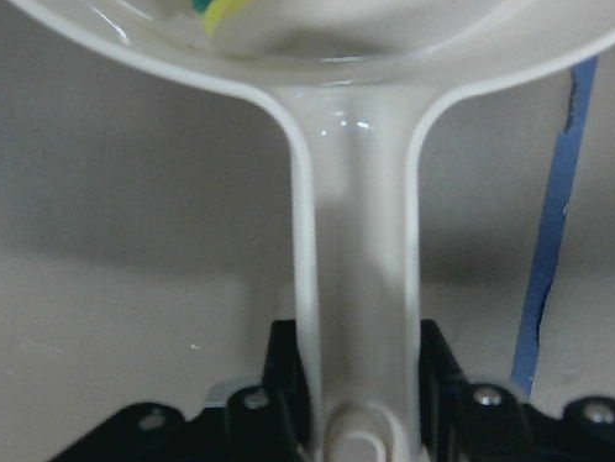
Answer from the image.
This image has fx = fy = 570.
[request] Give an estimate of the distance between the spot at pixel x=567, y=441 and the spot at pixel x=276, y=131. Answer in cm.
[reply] about 13.7 centimetres
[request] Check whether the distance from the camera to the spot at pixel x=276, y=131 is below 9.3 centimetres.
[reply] no
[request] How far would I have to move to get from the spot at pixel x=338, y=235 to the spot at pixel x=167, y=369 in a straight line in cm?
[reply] about 10.1 centimetres
